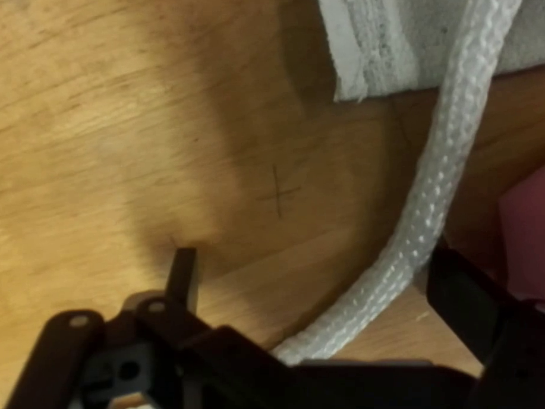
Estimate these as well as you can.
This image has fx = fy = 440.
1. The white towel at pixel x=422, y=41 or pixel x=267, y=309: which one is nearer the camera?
the white towel at pixel x=422, y=41
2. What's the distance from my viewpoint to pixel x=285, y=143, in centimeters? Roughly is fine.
around 15cm
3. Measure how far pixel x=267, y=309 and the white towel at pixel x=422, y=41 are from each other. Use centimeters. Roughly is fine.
around 11cm
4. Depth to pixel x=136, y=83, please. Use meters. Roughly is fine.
around 0.14m
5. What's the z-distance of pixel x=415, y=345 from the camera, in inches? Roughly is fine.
around 7in
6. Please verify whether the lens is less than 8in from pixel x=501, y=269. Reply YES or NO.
YES
